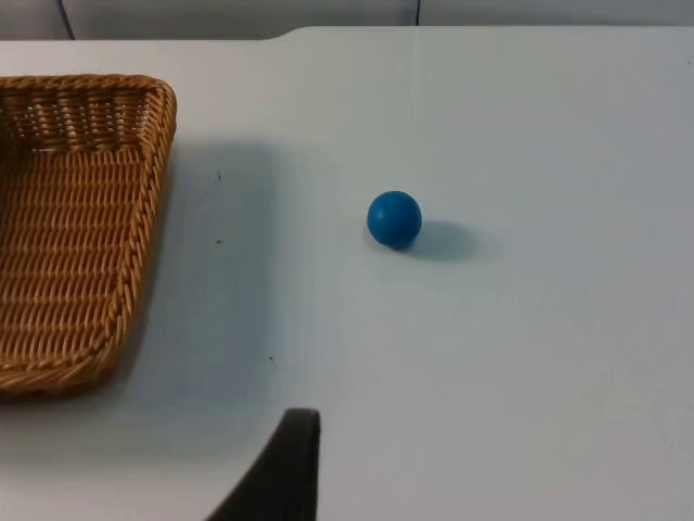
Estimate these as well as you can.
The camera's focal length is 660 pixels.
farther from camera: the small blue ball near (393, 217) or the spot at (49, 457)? small blue ball near (393, 217)
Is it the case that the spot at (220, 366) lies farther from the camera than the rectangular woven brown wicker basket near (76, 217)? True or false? false
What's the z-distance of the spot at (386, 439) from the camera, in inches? 16.4
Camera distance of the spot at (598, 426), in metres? 0.421
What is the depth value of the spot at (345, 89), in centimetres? 66.4
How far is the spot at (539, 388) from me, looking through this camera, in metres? 0.440
